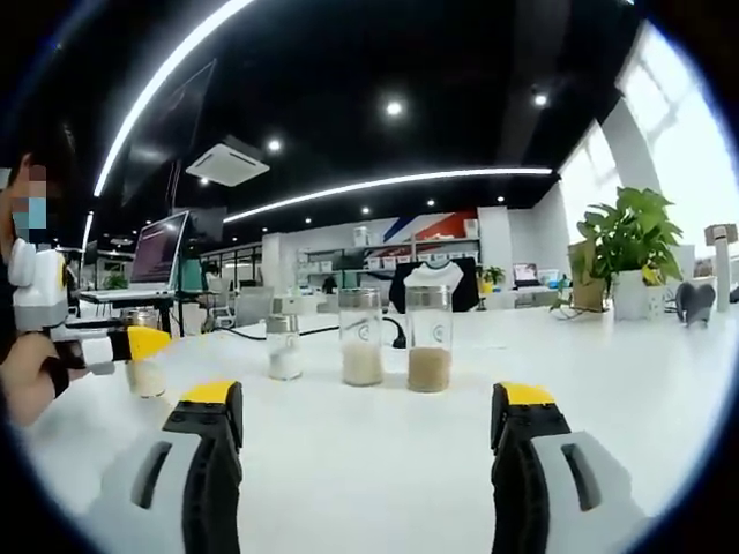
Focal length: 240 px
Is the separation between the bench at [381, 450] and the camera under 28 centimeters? yep
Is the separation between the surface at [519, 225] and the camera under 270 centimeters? nope
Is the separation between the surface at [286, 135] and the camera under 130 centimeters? nope
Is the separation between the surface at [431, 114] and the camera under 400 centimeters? yep
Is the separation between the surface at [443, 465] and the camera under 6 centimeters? nope
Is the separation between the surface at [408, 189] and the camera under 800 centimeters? yep
